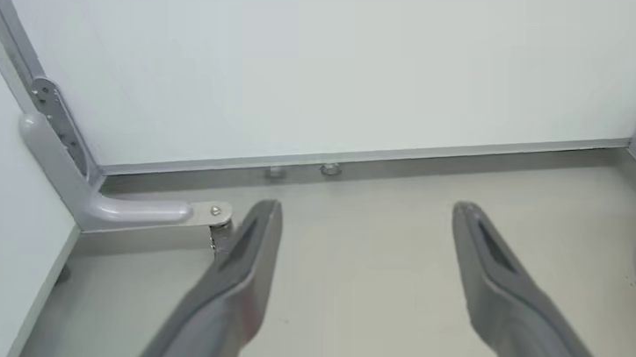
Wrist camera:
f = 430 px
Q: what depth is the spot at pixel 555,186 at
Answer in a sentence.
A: It's roughly 0.739 m from the lens.
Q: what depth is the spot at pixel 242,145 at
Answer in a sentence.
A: It's roughly 0.719 m from the lens.
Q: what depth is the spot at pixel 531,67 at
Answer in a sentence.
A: It's roughly 0.657 m from the lens.
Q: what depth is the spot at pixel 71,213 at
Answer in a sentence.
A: It's roughly 0.596 m from the lens.
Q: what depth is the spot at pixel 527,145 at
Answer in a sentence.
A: It's roughly 0.755 m from the lens.
